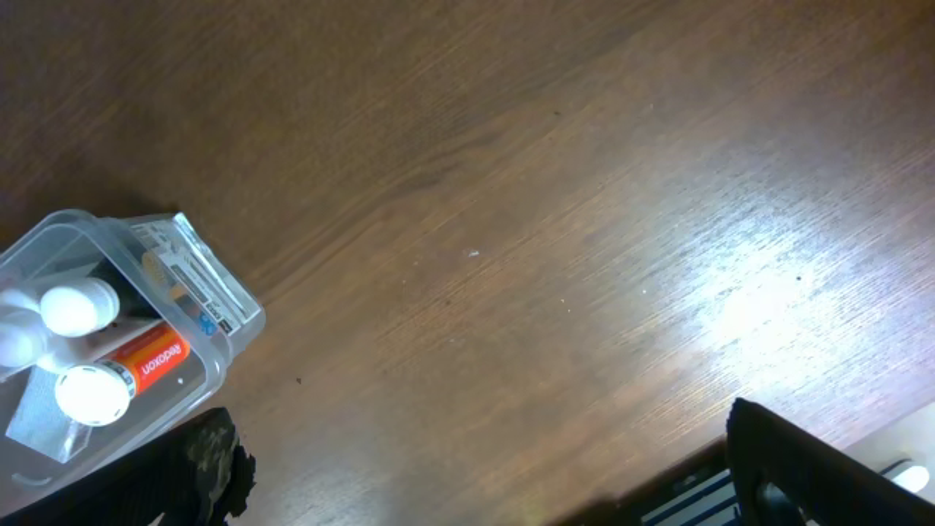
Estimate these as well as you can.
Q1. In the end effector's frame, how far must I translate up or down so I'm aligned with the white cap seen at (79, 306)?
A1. down 5.5 cm

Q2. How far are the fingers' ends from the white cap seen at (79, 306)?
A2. approx. 25.9 cm

